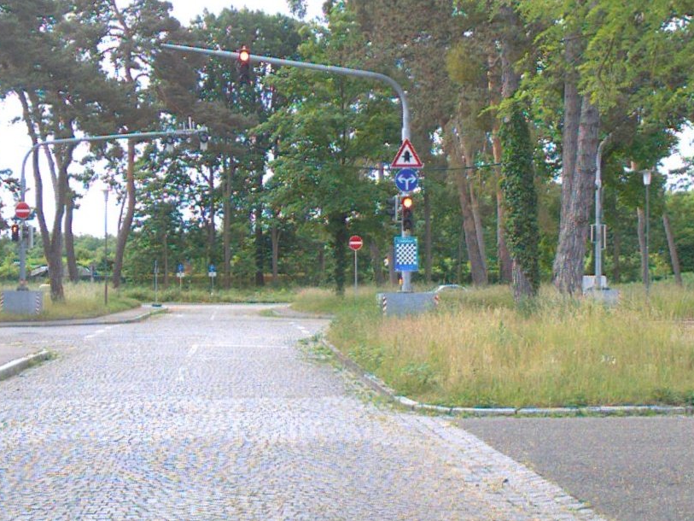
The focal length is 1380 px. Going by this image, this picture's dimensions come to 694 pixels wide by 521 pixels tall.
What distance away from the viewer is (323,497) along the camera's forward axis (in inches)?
380

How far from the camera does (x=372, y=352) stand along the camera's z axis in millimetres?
25106

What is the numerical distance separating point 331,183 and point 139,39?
2149cm

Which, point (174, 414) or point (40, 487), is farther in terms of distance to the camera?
point (174, 414)

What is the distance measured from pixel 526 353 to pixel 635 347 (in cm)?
303

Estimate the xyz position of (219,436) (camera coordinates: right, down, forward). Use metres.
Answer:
(-1.21, 1.60, 13.06)

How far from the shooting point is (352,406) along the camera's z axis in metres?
16.9

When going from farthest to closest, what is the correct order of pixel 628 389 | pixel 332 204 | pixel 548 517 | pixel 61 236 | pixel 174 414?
pixel 61 236 > pixel 332 204 > pixel 628 389 > pixel 174 414 > pixel 548 517

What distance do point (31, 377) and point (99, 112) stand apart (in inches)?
1358

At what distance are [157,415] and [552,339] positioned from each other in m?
7.07

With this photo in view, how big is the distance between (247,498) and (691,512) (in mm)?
3001

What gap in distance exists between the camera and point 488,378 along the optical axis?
17.4 meters

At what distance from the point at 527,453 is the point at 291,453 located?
7.15 ft

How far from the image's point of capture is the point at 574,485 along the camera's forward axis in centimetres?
1050

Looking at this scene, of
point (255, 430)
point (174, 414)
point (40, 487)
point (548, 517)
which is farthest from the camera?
point (174, 414)

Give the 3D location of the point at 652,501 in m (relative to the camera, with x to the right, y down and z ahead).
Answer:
(2.11, 1.59, 9.62)

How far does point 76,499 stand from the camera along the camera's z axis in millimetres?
9528

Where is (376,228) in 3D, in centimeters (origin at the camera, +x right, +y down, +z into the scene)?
(139, -149, 6691)

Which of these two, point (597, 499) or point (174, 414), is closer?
point (597, 499)

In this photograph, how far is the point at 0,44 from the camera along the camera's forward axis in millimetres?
52710

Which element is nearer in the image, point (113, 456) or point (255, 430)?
point (113, 456)

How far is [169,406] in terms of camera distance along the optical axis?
16.2 metres

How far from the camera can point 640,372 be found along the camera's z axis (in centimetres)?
1761
